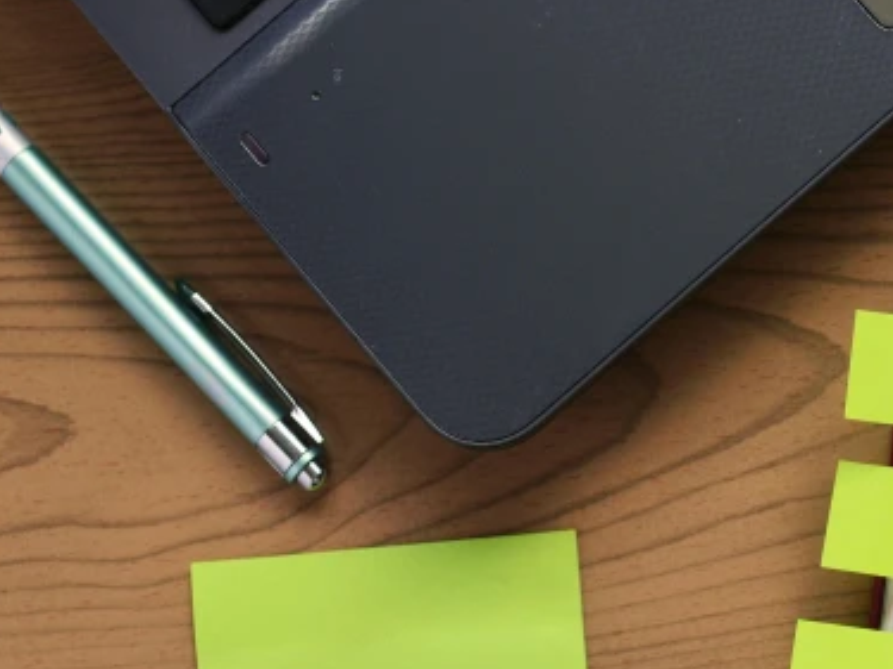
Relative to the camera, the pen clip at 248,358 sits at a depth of 514 mm.
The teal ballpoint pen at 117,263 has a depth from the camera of 505 mm.
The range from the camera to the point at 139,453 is 517 mm.
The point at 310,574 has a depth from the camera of 514 mm.
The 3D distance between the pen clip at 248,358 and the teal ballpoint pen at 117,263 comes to 33 mm.
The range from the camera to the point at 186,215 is 517 mm.
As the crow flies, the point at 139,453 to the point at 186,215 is 51 mm.
